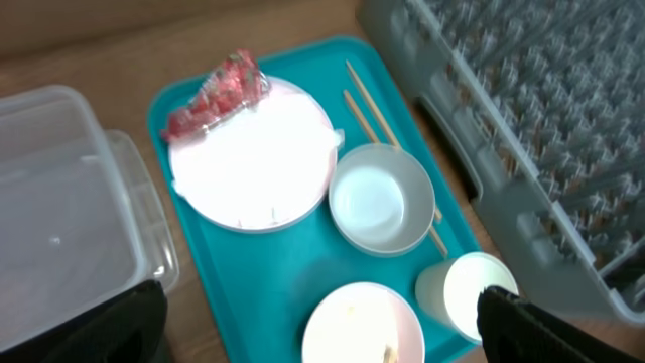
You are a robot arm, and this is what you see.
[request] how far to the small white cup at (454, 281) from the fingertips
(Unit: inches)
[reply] 10 inches
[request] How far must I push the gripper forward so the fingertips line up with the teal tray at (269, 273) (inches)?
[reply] 8 inches
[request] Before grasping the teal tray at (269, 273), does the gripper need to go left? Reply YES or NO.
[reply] YES
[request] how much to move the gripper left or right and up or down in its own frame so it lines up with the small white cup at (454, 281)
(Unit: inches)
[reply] right by 5 inches, down by 6 inches
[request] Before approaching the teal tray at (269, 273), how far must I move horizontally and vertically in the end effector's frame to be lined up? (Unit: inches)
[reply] left by 2 inches, down by 7 inches
